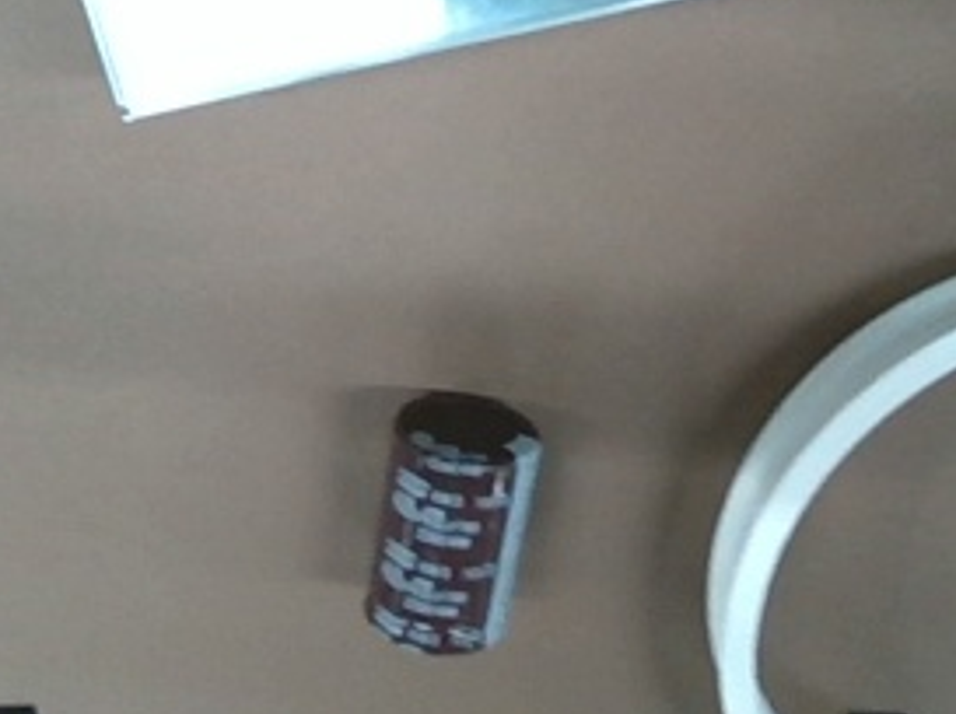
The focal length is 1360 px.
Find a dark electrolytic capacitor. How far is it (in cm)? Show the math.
Pixel: (463, 453)
Endpoints: (431, 653), (475, 397)
Size in the image = √((475 − 431)² + (653 − 397)²) = 260 px
Physical size ≈ 5.3 cm
Depth = focal length × physical size / size in the image = 1360 × 5.3 / 260 = 27.7 cm
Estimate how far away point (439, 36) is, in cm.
22.3
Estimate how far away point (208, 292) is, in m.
0.281
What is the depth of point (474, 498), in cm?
26.5
